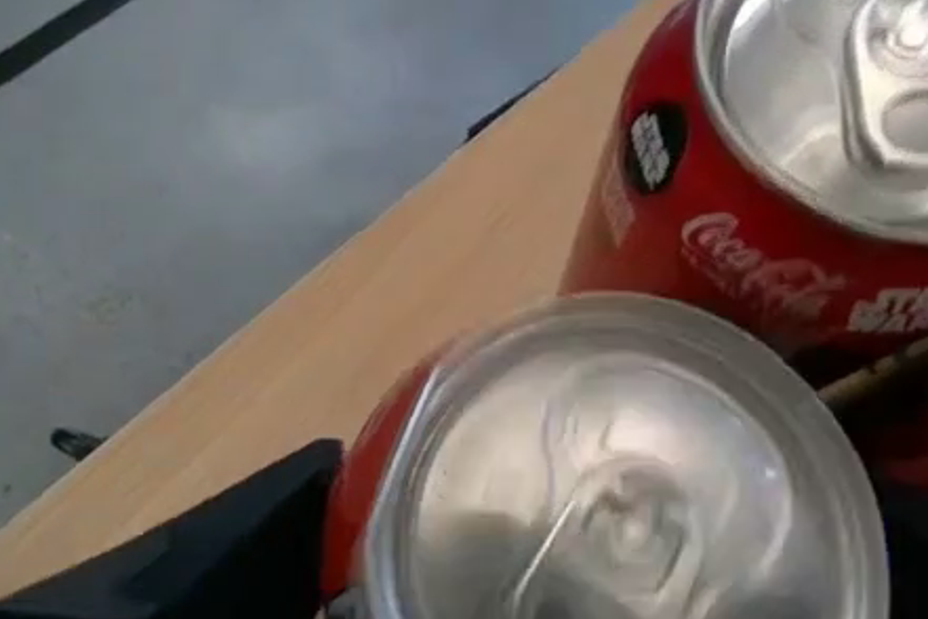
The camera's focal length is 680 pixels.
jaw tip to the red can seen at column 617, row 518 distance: 0.040 metres
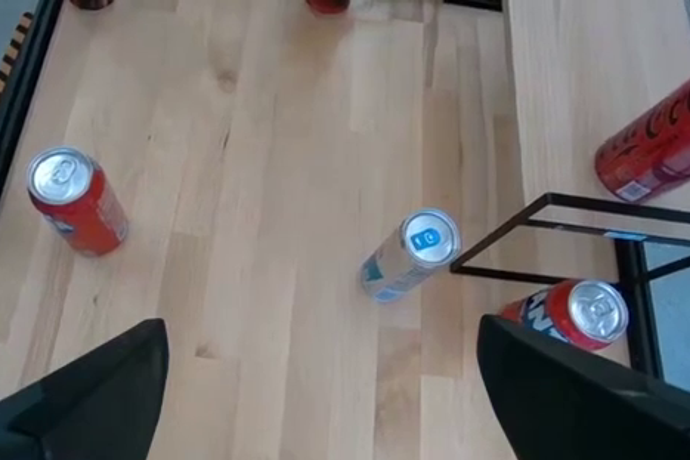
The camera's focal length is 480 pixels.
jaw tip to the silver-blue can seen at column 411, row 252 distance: 0.312 metres
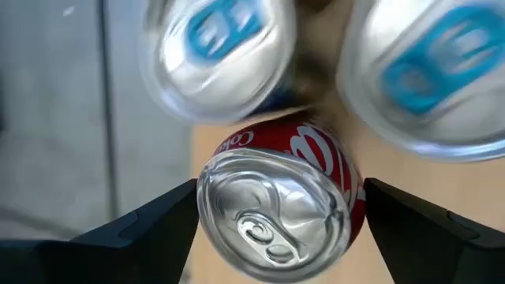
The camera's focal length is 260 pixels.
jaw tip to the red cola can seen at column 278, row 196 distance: 0.024 metres
